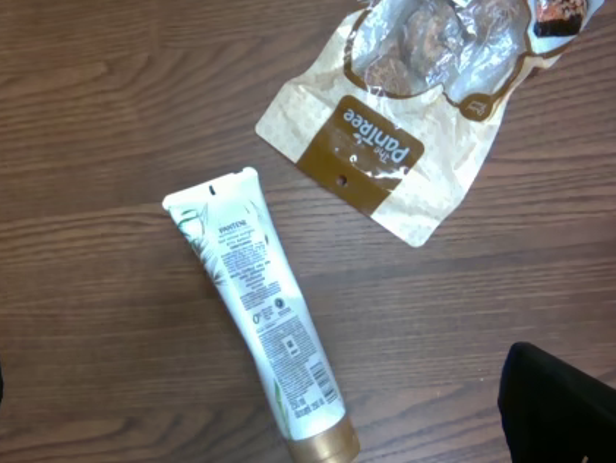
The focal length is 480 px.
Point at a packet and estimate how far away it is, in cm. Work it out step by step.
Pixel: (382, 120)
Endpoints: (355, 13), (501, 118)
Span in pixels = sqrt((501 - 355)^2 + (118 - 13)^2) = 180 px
Real span: about 13.7 cm
Distance from the camera = focal length * real span / span in pixels = 480 * 13.7 / 180 = 36.5 cm
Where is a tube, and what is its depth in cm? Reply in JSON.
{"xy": [220, 214], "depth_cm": 34.5}
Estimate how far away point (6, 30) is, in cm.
40.7
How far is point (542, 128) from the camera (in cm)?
36.0
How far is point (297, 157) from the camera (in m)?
0.372
